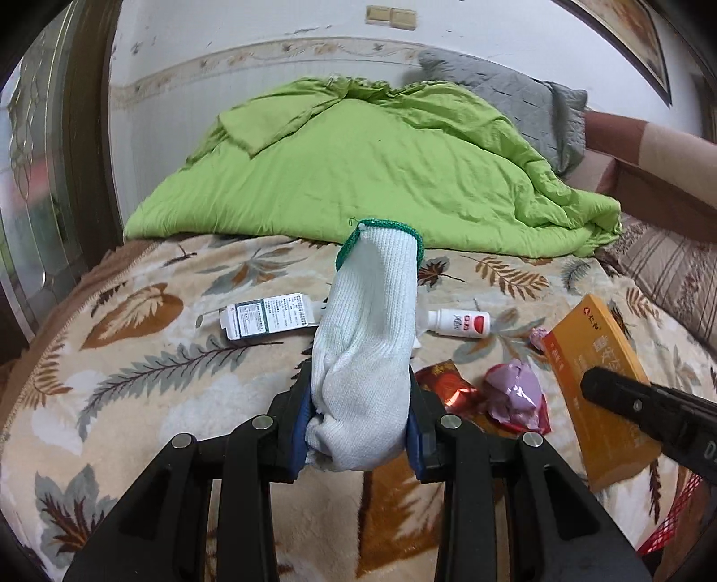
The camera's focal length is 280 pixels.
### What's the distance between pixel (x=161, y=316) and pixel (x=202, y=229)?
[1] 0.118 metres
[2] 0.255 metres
2

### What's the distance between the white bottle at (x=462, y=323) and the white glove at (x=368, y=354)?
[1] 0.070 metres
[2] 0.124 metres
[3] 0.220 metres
3

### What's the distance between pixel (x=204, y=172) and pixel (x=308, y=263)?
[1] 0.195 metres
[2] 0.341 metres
2

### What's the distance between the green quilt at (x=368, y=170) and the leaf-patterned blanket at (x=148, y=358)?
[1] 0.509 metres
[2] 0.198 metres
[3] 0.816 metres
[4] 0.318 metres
1

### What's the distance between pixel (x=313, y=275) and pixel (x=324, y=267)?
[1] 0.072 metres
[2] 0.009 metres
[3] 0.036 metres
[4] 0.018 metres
3

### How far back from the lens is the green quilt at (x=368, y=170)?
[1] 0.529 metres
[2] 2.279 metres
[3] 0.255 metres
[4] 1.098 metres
1

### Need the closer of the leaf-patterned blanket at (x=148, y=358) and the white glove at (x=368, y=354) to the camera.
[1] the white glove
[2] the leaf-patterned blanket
1

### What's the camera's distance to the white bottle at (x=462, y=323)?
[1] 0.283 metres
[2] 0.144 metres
1

